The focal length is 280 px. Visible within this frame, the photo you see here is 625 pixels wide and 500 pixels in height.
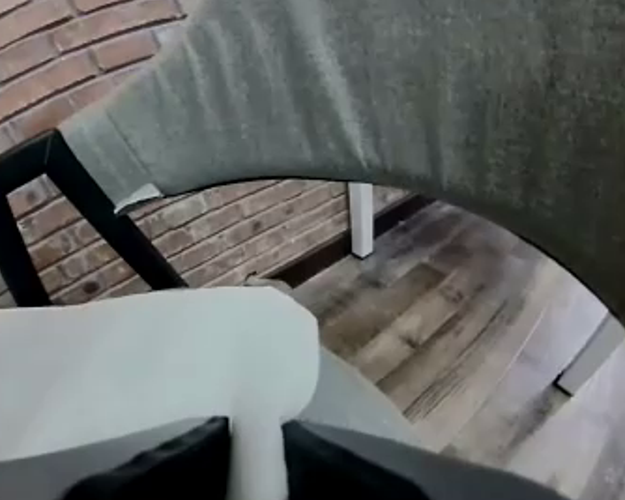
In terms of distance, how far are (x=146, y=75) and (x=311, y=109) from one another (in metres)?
0.154

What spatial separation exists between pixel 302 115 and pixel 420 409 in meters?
0.643

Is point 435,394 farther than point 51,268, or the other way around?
point 435,394

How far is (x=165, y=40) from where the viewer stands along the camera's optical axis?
1.436ft

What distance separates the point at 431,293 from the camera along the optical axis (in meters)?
0.849

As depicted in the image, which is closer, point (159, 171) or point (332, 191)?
point (159, 171)

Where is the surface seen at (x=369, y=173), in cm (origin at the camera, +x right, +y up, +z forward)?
(4.2, 5.6, 21.1)

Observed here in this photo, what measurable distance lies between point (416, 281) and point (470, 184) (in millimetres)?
783

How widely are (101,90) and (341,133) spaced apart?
1.592 feet

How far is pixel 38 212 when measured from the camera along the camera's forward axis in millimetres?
384

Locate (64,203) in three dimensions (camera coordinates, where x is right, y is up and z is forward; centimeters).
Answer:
(-46.8, 10.5, 41.6)

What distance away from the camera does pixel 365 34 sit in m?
0.166

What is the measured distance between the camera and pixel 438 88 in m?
0.152

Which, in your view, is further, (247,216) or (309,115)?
(247,216)

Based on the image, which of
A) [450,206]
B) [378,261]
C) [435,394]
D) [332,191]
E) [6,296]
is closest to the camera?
[6,296]

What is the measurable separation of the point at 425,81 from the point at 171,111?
0.207 metres

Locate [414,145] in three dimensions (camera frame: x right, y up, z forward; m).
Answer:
(0.065, 0.066, 0.178)

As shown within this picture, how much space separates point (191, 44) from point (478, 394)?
2.664ft

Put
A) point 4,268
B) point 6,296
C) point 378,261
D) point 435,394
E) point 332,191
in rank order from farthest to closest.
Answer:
point 378,261 → point 332,191 → point 435,394 → point 6,296 → point 4,268

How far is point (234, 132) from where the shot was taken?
0.239 m

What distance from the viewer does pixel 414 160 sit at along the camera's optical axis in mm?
182

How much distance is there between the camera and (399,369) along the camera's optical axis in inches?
26.24

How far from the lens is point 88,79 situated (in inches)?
14.72
